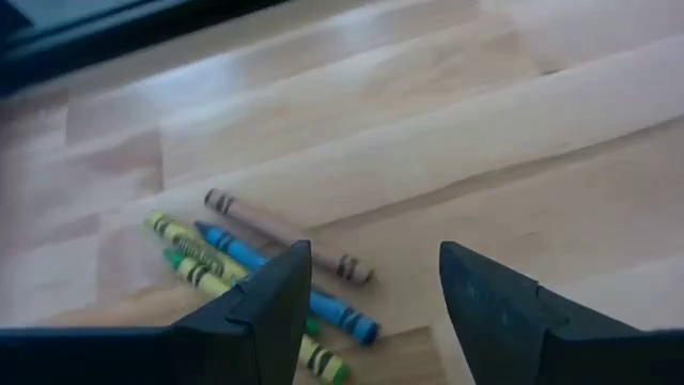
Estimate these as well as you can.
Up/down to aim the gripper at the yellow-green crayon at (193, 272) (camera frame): Down.
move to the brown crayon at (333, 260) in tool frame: 15 mm left / 18 mm down / 27 mm forward.
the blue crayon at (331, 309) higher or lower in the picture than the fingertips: Lower.
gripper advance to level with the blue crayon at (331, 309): 12 mm.
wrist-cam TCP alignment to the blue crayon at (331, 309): 15 mm left / 30 mm down.
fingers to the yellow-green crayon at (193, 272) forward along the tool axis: 30 mm.
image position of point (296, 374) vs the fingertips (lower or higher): Lower.
